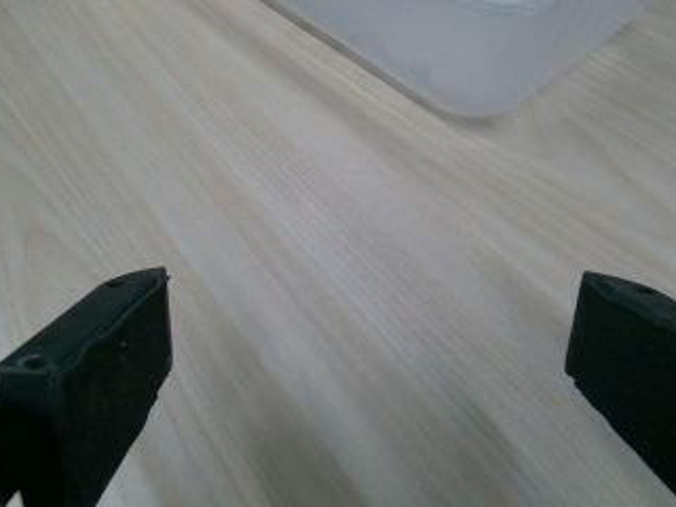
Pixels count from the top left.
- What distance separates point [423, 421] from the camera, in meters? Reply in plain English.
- The estimated depth of point [423, 421] from the camera is 0.121 m.
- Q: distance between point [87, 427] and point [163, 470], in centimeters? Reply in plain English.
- The real-world distance between point [87, 427] and point [163, 470] is approximately 6.1 cm.
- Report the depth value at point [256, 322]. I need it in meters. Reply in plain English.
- In camera coordinates, point [256, 322] has a depth of 0.136 m.
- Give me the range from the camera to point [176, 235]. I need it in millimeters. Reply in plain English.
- The camera sees point [176, 235] at a depth of 153 mm.
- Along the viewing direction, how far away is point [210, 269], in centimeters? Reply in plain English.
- From the viewpoint of this photo, point [210, 269] is 14.6 cm away.
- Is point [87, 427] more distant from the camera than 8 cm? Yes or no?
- No.
